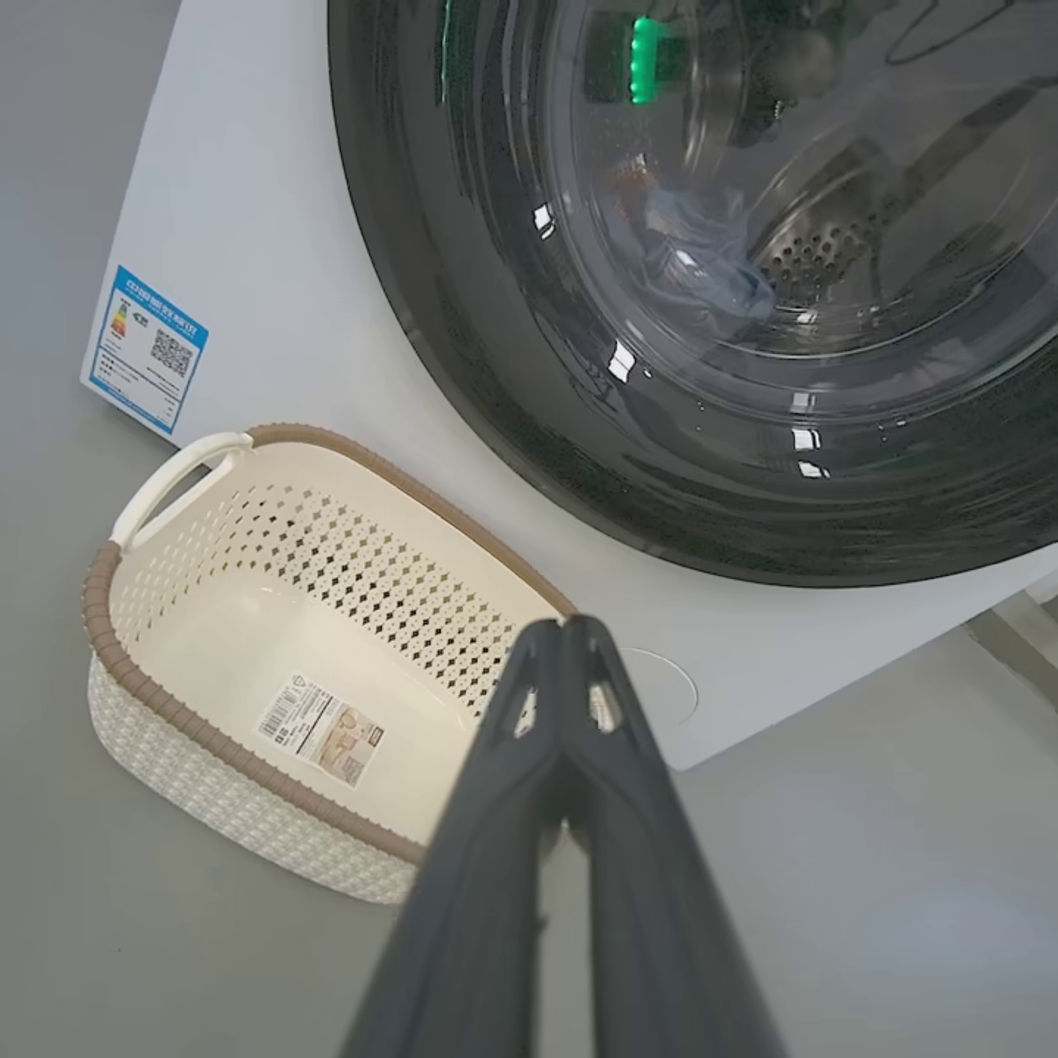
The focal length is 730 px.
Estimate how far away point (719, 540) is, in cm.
44.6
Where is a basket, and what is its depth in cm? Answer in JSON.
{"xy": [307, 612], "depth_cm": 54.7}
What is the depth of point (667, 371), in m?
0.421
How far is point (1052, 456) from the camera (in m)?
0.382
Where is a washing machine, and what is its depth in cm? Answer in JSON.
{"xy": [829, 299], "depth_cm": 39.6}
